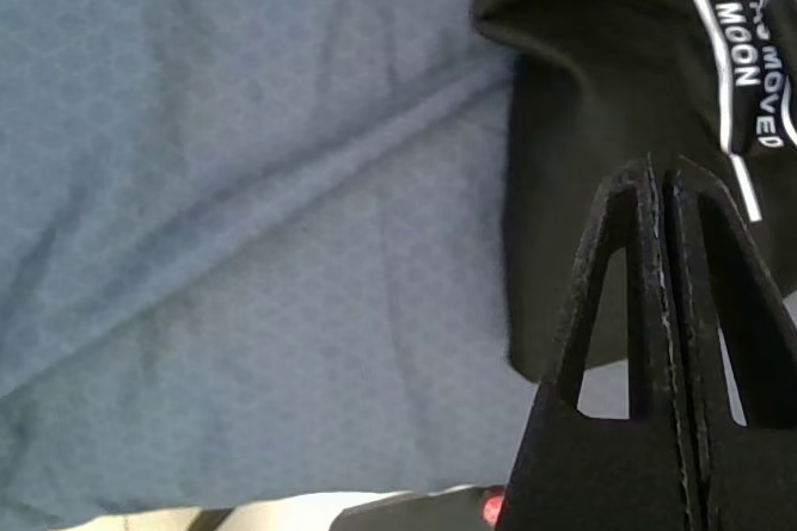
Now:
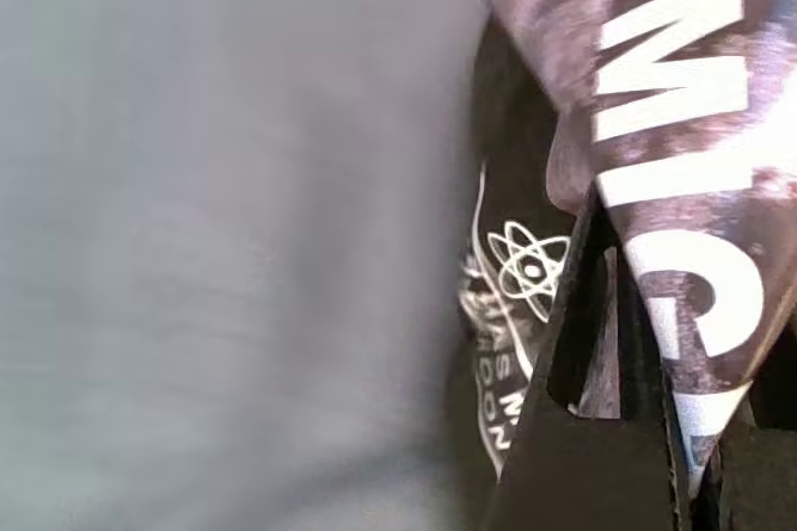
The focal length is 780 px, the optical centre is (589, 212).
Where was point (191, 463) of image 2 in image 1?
[60, 176]
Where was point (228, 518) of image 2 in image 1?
[123, 234]
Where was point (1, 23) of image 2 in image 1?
out of view
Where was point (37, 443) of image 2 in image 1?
out of view
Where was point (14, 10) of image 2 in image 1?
out of view
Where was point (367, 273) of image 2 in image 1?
out of view
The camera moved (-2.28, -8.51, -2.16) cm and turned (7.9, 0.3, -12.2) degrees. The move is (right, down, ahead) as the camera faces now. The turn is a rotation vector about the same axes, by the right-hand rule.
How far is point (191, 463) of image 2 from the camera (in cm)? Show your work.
In image 1: (60, 176)
Lens distortion: small
Without the rotation = (60, 176) rotated by (-7.9, -0.3, 12.2) degrees = (66, 172)
Parallax in y = 172 − 463 = -291 px
Pixels from centre = 172 − 212 = -40 px
Depth = (focal length × move down − pixels from centre × move ahead) / parallax = (780 × (-8.51) − (-40) × (-2.16)) / (-291) = (-6637.8 − 86.4) / (-291) = -6724.2 / (-291) = 23.1 cm
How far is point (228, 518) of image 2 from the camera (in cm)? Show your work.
In image 1: (123, 234)
Lens distortion: small
Without the rotation = (123, 234) rotated by (-7.9, -0.3, 12.2) degrees = (110, 241)
Parallax in y = 241 − 518 = -277 px
Pixels from centre = 241 − 212 = 29 px
Depth = (focal length × move down − pixels from centre × move ahead) / parallax = (780 × (-8.51) − 29 × (-2.16)) / (-277) = (-6637.8 − (-62.64)) / (-277) = -6575.16 / (-277) = 23.7 cm
